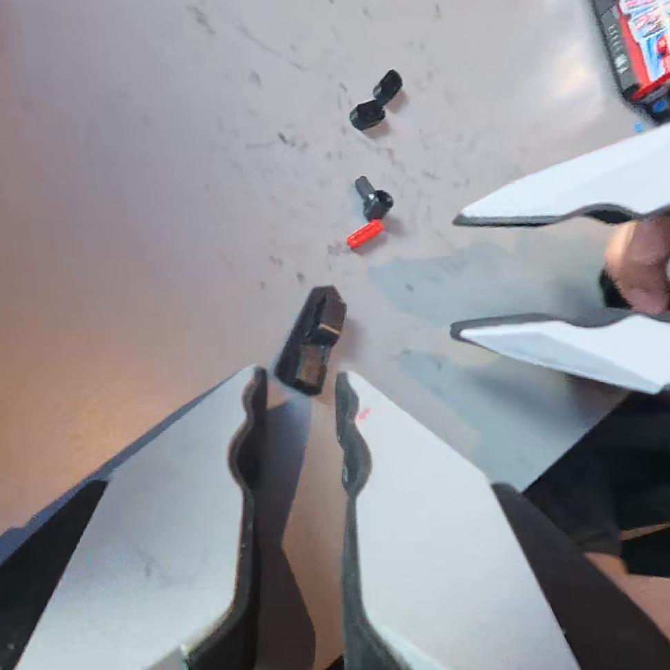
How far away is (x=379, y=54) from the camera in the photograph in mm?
237

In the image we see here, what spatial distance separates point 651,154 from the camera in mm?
171

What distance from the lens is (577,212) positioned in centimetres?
17.1

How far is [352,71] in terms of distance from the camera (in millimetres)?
224

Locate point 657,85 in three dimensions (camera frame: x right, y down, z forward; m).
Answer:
(0.182, -0.135, 0.359)

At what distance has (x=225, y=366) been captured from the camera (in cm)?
15.0

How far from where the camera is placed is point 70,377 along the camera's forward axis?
0.412 ft

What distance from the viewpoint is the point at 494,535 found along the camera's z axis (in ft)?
0.269

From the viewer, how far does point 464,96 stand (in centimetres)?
26.4

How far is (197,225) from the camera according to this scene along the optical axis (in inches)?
6.34
